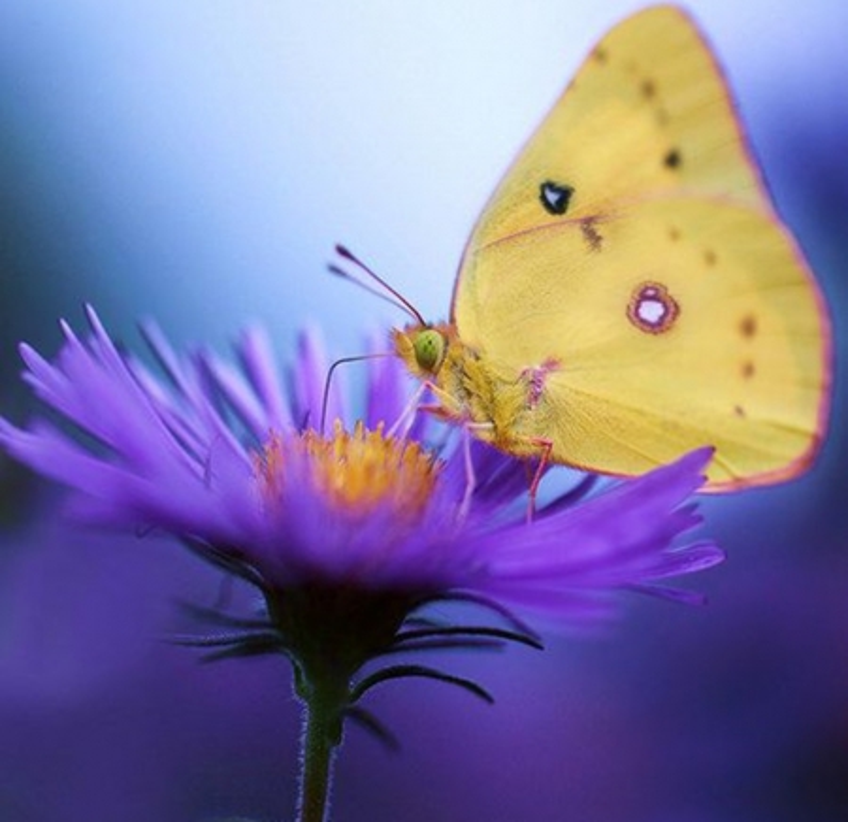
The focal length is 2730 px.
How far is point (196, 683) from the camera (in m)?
0.243
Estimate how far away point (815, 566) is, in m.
0.247
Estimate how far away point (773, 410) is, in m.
0.186
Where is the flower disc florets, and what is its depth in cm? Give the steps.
Pixel: (353, 470)
Edge pixels: (257, 457), (434, 481)
Size in the image = sqrt((434 - 257)^2 + (481 - 457)^2) = 179 px
Actual size: about 1.2 cm
Distance from the camera = focal length * actual size / size in the image = 2730 * 1.2 / 179 = 18.3 cm
